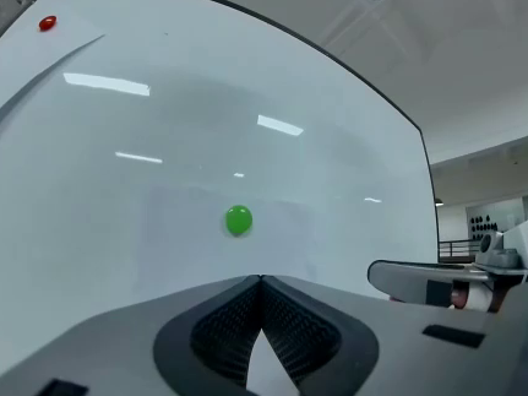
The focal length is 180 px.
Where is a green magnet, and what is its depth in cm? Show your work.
Pixel: (238, 221)
Opposite edges: (238, 205), (238, 236)
Size in pixels = 236 − 205 = 31 px
Physical size ≈ 3.3 cm
Distance from the camera = focal length × physical size / size in pixels = 180 × 3.3 / 31 = 19.2 cm
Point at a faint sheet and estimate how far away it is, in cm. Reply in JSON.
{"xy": [286, 233], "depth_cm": 22.3}
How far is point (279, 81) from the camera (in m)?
0.279
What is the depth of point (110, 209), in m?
0.141
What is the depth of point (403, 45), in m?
1.477
